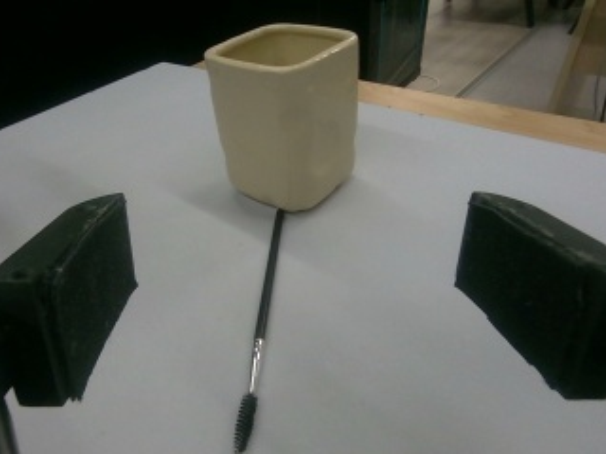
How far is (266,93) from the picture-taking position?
24.0 centimetres

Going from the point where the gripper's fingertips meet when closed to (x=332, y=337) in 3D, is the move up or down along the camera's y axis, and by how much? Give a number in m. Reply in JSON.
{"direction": "down", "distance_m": 0.052}

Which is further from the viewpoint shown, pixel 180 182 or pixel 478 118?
pixel 478 118

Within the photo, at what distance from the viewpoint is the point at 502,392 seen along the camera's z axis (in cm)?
19.3

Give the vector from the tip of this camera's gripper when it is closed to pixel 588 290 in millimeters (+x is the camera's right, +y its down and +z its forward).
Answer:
(48, 4, -42)

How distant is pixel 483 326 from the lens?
0.22 m

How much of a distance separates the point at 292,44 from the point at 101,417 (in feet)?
0.88

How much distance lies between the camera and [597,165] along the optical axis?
330 mm

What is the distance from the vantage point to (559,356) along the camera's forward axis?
0.08 metres

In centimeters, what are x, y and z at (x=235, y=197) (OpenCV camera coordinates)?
(-5.4, -2.3, 32.4)

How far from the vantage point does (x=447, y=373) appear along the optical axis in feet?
0.66

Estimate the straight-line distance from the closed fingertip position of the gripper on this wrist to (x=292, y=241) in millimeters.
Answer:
168

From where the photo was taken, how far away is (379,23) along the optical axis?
1601 mm

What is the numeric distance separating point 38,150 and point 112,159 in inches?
3.75

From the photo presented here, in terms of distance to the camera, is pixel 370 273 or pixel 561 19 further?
pixel 561 19

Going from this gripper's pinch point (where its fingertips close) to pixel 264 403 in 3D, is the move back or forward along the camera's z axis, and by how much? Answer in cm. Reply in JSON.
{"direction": "forward", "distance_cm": 8.0}

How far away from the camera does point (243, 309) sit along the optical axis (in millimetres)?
236

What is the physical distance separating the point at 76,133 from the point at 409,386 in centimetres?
41.8

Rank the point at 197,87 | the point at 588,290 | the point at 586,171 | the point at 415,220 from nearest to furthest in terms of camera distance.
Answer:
1. the point at 588,290
2. the point at 415,220
3. the point at 586,171
4. the point at 197,87

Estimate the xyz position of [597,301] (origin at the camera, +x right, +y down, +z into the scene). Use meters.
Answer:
(0.047, 0.012, 0.070)

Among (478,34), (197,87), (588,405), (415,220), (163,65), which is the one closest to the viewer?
(588,405)

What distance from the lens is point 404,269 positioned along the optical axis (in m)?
0.26

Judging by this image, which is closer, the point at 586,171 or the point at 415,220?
the point at 415,220

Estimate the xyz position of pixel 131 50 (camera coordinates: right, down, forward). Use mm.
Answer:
(-322, -334, 745)

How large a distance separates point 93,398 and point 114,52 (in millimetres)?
701

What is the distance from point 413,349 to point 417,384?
0.02m

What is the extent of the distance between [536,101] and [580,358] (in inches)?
84.66
